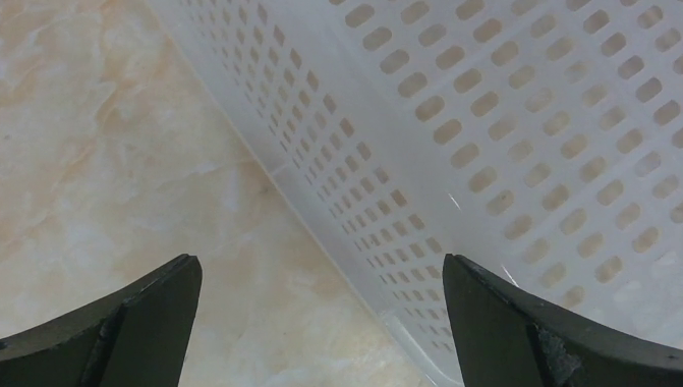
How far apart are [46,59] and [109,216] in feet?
0.316

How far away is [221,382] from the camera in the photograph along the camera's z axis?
0.230m

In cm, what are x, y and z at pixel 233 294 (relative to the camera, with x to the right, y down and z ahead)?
(-5.9, 5.5, 23.4)

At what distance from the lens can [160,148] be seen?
0.785 ft

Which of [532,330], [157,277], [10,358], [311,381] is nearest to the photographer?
[10,358]

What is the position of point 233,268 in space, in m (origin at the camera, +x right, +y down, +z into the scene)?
(-0.059, 0.041, 0.235)

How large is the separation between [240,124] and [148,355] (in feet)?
0.531

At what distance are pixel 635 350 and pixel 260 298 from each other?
0.189m

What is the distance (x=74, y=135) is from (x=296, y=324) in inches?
6.35

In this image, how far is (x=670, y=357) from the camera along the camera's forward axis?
0.068 meters

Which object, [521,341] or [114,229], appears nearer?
[521,341]

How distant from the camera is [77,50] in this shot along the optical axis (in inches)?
9.51

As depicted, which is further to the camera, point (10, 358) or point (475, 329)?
point (475, 329)

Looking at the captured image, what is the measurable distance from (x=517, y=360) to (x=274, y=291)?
16.0cm

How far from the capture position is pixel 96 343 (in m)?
0.078

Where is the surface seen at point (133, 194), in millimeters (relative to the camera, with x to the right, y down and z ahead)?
(-115, 0, 236)

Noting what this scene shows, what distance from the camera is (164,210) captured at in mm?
236

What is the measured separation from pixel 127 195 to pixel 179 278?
13.5 cm

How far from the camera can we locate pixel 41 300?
22.8 centimetres

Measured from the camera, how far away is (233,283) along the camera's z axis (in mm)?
235

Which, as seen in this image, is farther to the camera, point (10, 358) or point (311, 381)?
point (311, 381)

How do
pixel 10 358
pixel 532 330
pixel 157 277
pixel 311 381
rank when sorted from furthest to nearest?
pixel 311 381, pixel 157 277, pixel 532 330, pixel 10 358

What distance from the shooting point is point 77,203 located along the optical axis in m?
0.234
